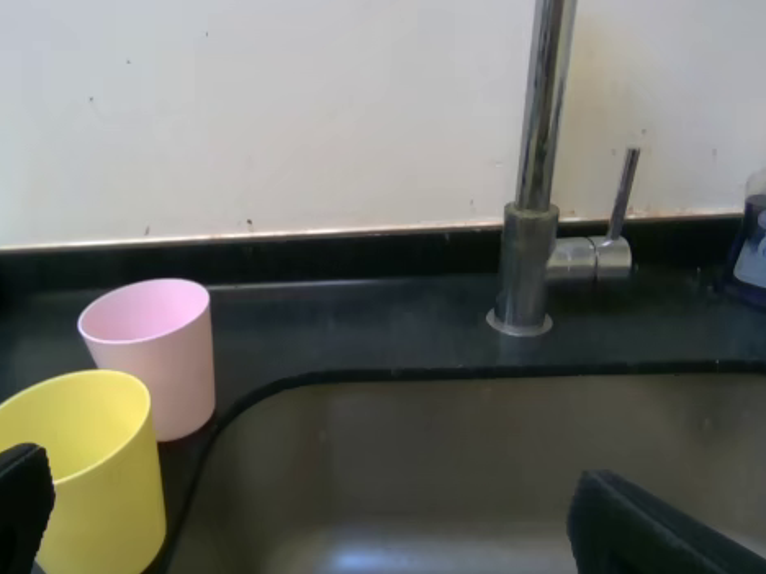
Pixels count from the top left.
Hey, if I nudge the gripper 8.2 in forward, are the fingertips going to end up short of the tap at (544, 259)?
yes
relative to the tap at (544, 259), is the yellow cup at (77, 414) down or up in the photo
down
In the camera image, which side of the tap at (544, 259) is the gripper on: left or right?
left
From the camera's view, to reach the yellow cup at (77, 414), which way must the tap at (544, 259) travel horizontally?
left
